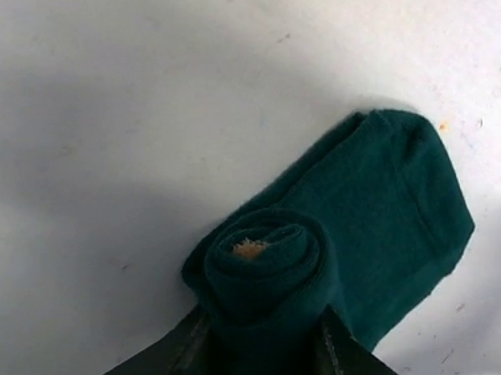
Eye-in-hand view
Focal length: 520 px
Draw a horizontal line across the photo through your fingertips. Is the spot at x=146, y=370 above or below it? below
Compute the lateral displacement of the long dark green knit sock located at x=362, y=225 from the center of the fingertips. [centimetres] 3 cm to the right
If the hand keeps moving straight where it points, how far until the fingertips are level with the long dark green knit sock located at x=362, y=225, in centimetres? 3 cm
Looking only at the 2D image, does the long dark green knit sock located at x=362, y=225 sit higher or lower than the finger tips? higher
